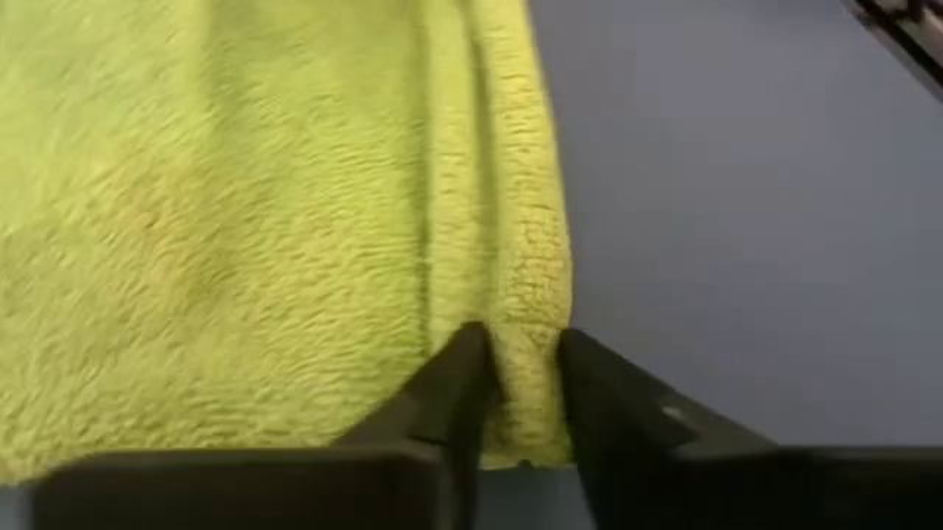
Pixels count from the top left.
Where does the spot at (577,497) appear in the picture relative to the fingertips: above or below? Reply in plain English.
The spot at (577,497) appears below the fingertips in the picture.

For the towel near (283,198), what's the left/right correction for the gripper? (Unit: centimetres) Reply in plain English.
Taken left-right from the claw, the towel near (283,198) is located 5.5 centimetres to the left.

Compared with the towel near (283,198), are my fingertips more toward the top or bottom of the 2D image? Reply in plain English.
The fingertips are closer to the bottom edge than the towel near (283,198).

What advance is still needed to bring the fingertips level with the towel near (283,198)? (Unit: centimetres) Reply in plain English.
Counting only the direction the gripper points, the towel near (283,198) is ahead of the jaw tips by 1.4 centimetres.

